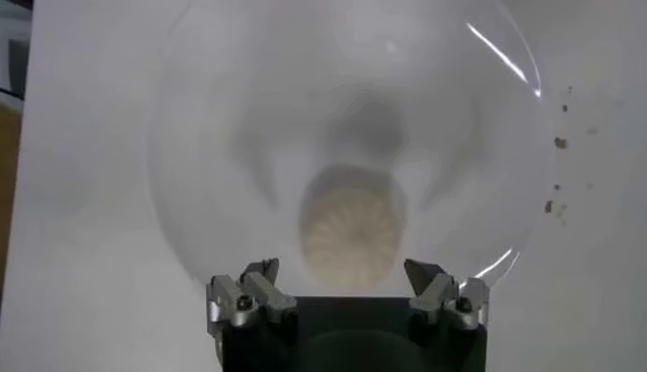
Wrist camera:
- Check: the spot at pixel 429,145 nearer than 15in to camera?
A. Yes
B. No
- A
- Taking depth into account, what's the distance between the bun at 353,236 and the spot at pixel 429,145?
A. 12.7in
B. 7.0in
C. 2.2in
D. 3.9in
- D
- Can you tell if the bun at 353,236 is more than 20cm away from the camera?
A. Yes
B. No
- A
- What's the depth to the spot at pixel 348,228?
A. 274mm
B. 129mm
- A
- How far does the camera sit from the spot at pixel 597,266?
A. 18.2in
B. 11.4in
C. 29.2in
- B
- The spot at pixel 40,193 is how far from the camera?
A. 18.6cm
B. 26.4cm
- B
